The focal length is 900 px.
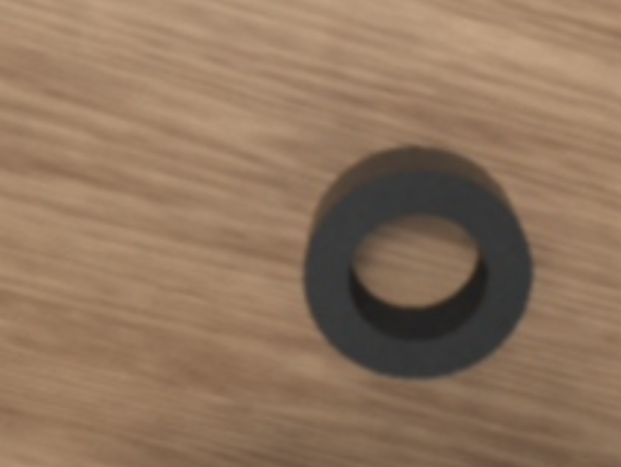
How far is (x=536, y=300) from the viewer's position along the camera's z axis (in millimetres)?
224

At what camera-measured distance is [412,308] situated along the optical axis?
226 mm

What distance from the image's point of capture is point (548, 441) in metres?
0.24

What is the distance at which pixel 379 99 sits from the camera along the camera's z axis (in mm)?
208

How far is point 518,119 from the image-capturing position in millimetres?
208
